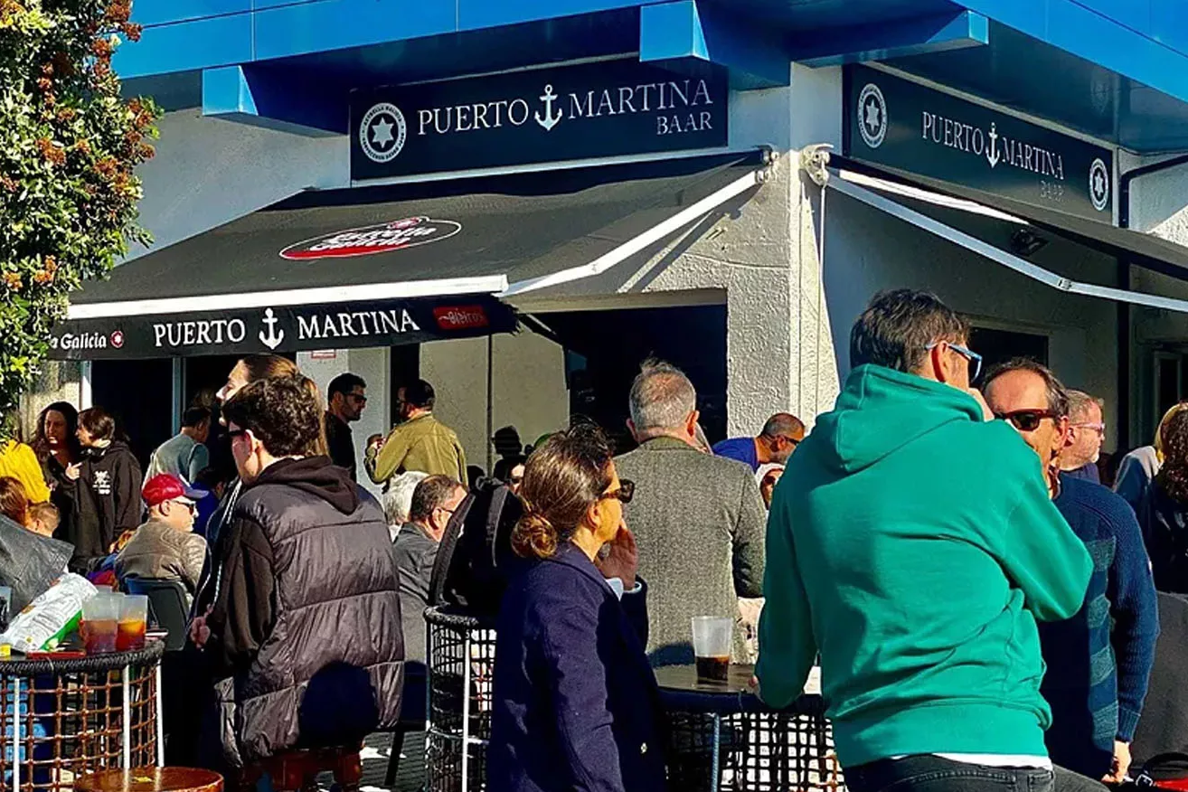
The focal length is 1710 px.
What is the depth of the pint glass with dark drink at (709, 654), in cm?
489.1
